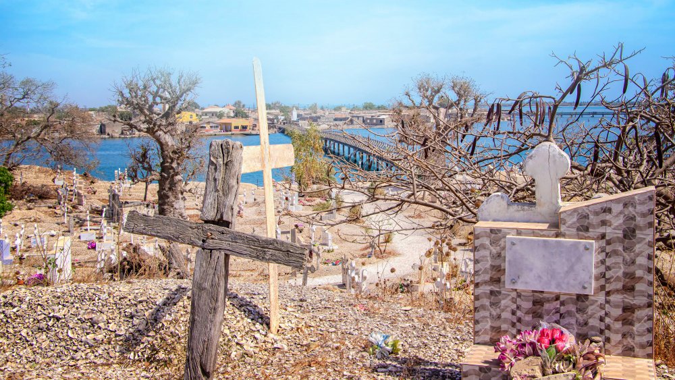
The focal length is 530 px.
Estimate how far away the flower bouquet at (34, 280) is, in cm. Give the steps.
Edges: (25, 280), (46, 278)
Real size: about 27.1 cm
Size in pixels = sqrt((46 - 25)^2 + (280 - 278)^2) = 21 px
Distance = focal length * real size / size in pixels = 530 * 27.1 / 21 = 684.0 cm
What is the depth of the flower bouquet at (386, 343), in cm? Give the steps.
Edges: (370, 348), (400, 348)
Real size: about 26.7 cm
Size in pixels = 400 - 370 = 30 px
Distance = focal length * real size / size in pixels = 530 * 26.7 / 30 = 471.7 cm
